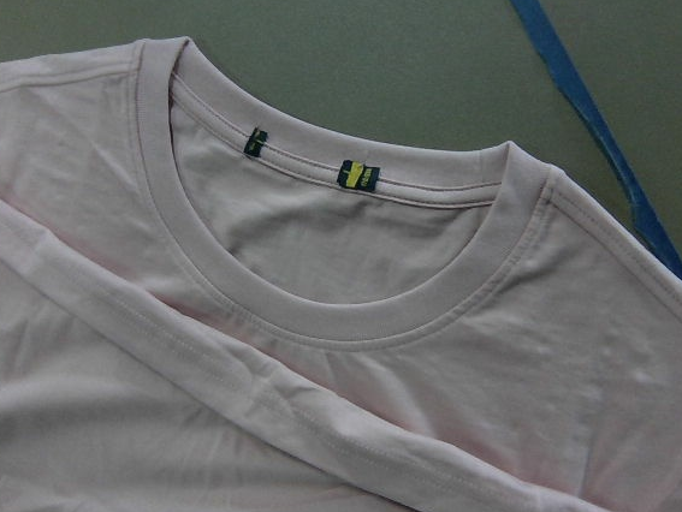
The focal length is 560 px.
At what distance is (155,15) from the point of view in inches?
10.40

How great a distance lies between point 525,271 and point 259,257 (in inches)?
4.58

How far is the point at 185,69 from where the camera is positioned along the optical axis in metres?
0.26

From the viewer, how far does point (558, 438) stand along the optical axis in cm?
22.9

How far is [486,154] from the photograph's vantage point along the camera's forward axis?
233 mm

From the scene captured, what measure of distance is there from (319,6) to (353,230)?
0.10m

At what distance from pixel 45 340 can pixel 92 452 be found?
6.0cm

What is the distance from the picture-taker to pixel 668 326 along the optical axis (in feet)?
0.71

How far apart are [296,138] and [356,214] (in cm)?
4.4

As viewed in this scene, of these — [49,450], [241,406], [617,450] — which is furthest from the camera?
[49,450]

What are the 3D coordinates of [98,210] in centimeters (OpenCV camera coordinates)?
(-11.7, -2.2, 27.1)

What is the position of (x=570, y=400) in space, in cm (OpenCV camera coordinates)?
(9.5, 6.0, 22.8)

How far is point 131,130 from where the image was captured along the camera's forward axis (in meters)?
0.27

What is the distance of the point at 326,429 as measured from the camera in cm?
24.5

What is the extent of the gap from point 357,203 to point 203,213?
0.07 m

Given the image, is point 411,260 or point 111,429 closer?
point 411,260

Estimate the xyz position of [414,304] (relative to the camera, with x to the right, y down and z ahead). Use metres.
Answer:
(0.032, 0.021, 0.241)

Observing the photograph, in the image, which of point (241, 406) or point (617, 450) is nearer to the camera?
point (617, 450)

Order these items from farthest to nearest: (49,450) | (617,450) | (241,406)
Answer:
(49,450)
(241,406)
(617,450)

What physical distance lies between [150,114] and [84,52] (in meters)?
0.05

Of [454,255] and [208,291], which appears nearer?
[454,255]

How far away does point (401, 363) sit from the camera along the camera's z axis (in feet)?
0.80

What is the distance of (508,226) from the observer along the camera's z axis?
230 mm
